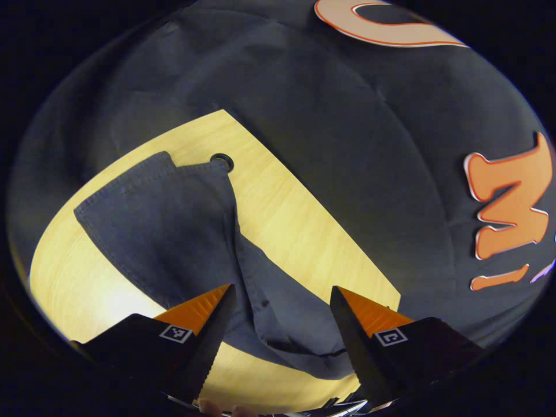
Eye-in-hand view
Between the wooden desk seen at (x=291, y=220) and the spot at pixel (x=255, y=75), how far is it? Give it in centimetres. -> 44.1
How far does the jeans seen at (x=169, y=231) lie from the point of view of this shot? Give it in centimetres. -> 27.5
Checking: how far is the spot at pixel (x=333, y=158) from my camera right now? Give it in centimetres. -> 41.1
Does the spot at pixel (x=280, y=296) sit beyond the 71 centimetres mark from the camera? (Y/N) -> N
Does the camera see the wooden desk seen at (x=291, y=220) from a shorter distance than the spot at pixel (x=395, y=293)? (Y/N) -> Y
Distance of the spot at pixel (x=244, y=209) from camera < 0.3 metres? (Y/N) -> N
